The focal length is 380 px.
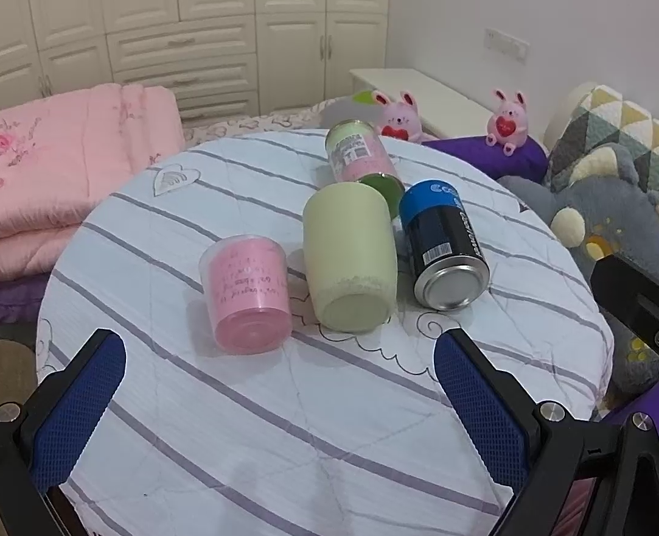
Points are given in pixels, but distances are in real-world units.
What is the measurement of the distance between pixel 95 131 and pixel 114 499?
107.8cm

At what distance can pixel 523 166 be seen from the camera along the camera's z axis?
0.872 metres

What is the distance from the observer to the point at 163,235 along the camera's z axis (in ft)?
1.167

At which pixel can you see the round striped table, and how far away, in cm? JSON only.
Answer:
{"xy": [285, 432], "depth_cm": 22.8}

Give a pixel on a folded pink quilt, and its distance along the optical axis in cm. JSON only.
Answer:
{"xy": [41, 188], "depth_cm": 66.4}

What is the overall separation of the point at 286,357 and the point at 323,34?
6.739 feet

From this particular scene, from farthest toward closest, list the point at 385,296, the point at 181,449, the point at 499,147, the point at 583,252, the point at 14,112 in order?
the point at 14,112
the point at 499,147
the point at 583,252
the point at 385,296
the point at 181,449

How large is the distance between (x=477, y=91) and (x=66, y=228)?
5.255 feet

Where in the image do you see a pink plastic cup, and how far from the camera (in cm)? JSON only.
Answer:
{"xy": [247, 289], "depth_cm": 24.8}

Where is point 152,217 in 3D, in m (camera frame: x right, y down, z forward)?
(-0.191, -0.053, 0.373)

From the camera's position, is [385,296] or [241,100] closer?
[385,296]

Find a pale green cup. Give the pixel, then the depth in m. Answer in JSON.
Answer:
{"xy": [349, 253], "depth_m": 0.269}

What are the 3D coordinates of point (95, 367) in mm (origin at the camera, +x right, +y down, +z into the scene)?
(-62, 29, 86)

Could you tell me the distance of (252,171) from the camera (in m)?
0.452

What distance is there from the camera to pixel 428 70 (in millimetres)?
1703

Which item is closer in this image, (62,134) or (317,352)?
(317,352)

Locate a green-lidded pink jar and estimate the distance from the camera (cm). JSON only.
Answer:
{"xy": [361, 159], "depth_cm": 36.9}

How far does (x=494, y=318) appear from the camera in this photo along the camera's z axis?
309mm

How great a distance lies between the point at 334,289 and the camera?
0.257 meters

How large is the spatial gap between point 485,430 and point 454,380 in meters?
0.021

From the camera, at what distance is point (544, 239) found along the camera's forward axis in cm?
39.5

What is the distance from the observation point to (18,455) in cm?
4.7
